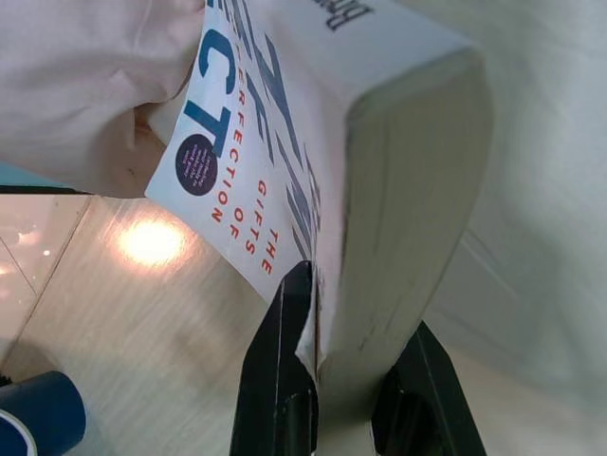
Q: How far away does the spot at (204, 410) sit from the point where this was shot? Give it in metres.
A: 0.765 metres
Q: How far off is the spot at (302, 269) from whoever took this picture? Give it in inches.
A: 3.5 inches
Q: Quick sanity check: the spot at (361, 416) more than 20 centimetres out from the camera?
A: No
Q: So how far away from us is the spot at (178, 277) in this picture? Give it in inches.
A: 31.2 inches
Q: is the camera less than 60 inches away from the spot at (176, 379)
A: Yes
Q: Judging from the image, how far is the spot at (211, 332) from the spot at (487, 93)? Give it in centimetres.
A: 77.6 centimetres
